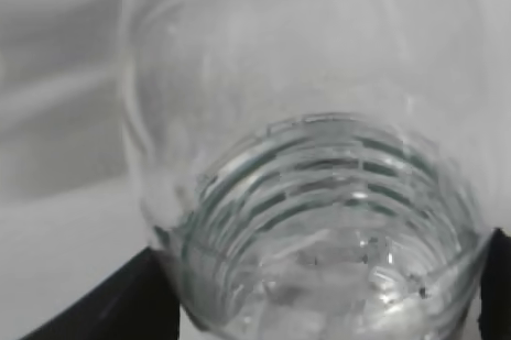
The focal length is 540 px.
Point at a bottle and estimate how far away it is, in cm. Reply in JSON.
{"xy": [306, 101], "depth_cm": 25.7}
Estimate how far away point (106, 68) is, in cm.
27.9
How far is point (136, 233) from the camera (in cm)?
20.9
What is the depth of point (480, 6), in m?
0.299
